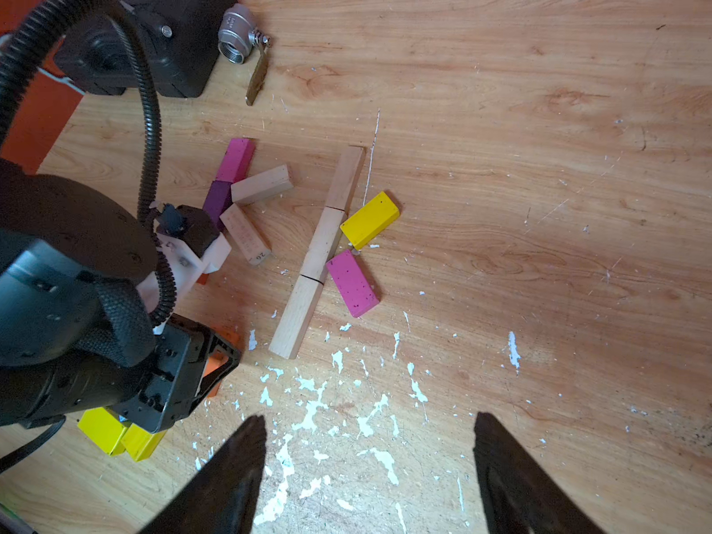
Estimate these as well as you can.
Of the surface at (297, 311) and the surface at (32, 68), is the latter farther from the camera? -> No.
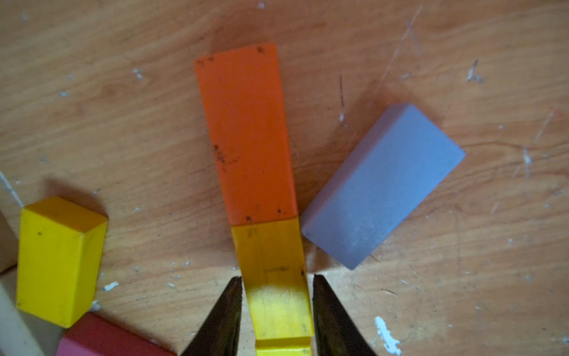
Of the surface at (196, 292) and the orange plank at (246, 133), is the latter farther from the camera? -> No.
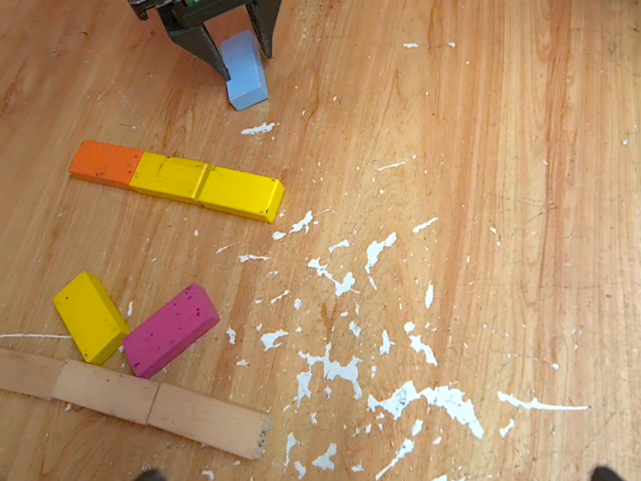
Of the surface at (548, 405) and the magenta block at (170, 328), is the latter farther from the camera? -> Yes.
